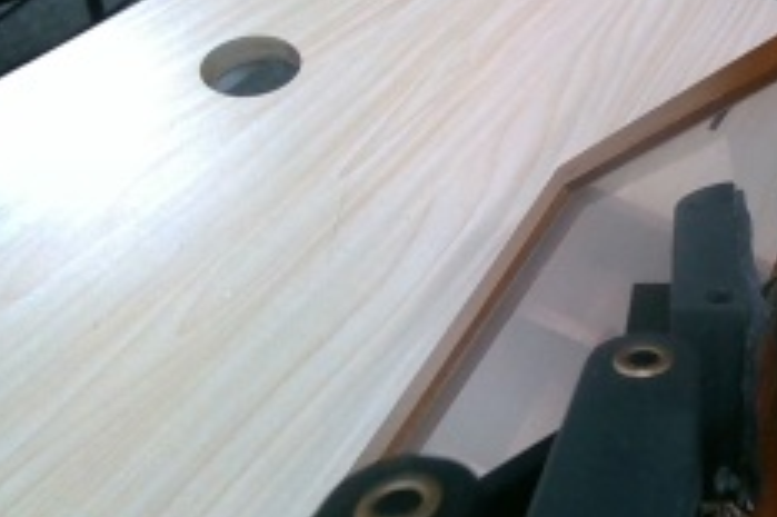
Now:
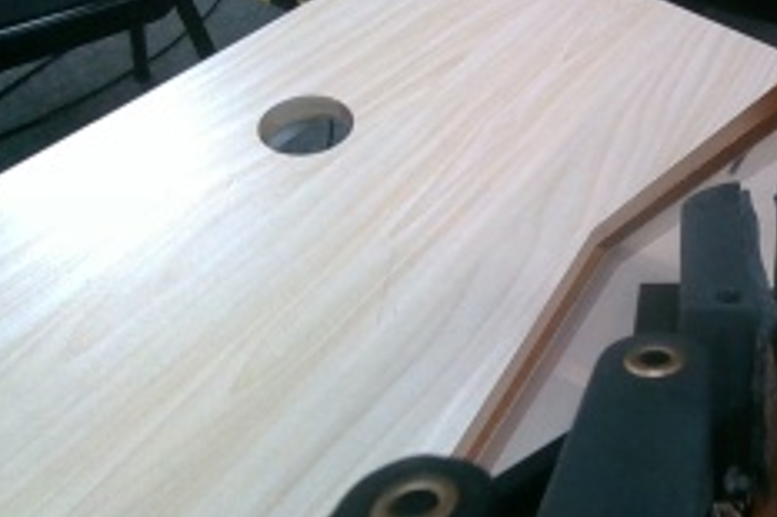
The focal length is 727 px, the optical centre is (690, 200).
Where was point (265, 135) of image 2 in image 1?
[208, 77]
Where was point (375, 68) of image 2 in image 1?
[323, 6]
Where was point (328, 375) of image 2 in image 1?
[278, 315]
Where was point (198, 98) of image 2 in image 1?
[136, 39]
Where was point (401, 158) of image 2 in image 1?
[351, 98]
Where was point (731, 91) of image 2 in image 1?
[694, 26]
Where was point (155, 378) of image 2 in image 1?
[98, 321]
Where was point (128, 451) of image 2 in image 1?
[72, 394]
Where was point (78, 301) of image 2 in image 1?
[14, 247]
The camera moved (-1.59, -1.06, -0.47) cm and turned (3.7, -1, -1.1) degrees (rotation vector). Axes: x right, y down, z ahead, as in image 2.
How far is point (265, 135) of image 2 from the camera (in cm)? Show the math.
Match in image 1: (208, 77)
Lens distortion: small
With the camera's turn undone = (208, 77) rotated by (-3.7, 1, 1.1) degrees = (232, 117)
Disparity in x = 232 - 265 = -33 px
Pixels from centre = 232 - 690 = -458 px
Depth = (focal length · move right - pixels from centre · move ahead) / disparity = (727 · (-1.59) - (-458) · (-0.47)) / (-33) = (-1155.93 - 215.26) / (-33) = -1371.19 / (-33) = 41.6 cm
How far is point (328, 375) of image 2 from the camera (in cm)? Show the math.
Match in image 1: (278, 315)
Lens distortion: small
With the camera's turn undone = (278, 315) rotated by (-3.7, 1, 1.1) degrees = (287, 354)
Disparity in x = 287 - 328 = -41 px
Pixels from centre = 287 - 690 = -403 px
Depth = (focal length · move right - pixels from centre · move ahead) / disparity = (727 · (-1.59) - (-403) · (-0.47)) / (-41) = (-1155.93 - 189.41) / (-41) = -1345.34 / (-41) = 32.8 cm
